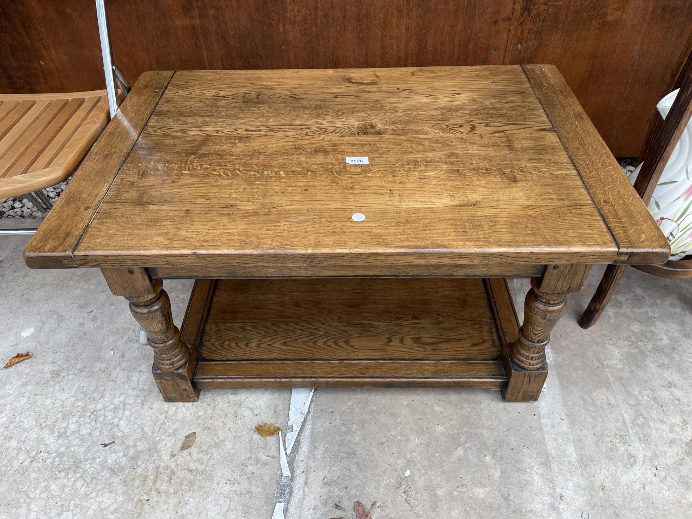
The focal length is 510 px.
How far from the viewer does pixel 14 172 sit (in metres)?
1.50

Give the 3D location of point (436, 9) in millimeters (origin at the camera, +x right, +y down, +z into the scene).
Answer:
(340, -940, 1903)

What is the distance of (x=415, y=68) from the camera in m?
1.70

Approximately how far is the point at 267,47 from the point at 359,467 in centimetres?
159

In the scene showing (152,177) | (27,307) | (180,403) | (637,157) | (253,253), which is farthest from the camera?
(637,157)

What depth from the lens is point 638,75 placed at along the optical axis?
203cm

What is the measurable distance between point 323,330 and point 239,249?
608mm

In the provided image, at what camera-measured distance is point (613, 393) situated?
155 centimetres

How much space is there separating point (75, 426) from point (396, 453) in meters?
0.95

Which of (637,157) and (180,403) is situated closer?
(180,403)

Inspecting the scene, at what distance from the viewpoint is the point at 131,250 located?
108 centimetres

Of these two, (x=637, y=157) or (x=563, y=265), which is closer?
(x=563, y=265)

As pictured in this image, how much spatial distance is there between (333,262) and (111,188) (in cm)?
60

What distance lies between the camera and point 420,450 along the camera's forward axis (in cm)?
142

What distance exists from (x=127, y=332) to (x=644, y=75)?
7.26 feet

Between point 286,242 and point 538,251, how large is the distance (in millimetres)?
535

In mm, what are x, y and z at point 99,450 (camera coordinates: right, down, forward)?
(-701, 543, 1438)

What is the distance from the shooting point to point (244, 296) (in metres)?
1.73

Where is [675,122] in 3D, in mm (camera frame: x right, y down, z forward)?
(869, -361, 1333)

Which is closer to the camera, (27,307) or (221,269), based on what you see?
(221,269)

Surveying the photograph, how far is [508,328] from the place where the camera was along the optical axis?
1.57m

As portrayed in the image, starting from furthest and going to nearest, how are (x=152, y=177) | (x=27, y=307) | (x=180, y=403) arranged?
(x=27, y=307), (x=180, y=403), (x=152, y=177)

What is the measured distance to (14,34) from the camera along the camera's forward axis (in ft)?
6.72
